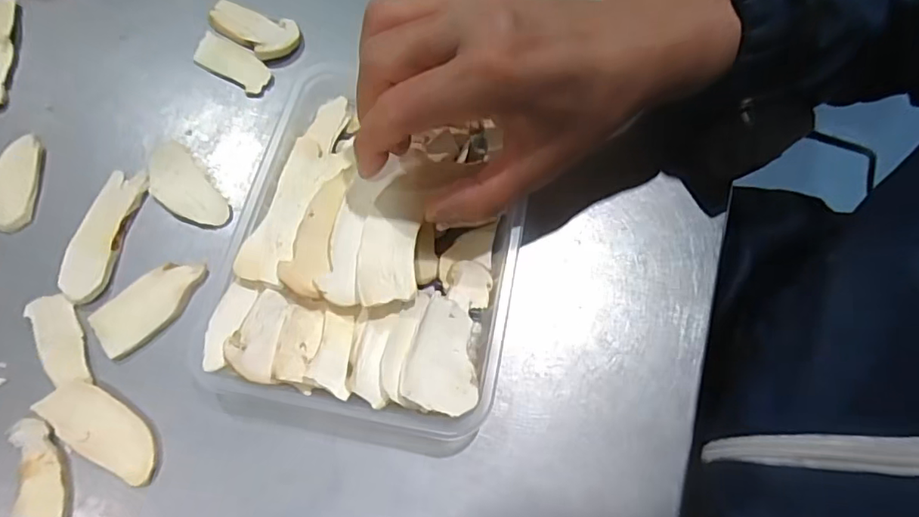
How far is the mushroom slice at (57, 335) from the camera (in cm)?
24.6
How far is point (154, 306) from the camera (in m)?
0.25
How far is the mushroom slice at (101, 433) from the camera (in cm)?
23.4
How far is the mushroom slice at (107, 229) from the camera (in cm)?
26.7
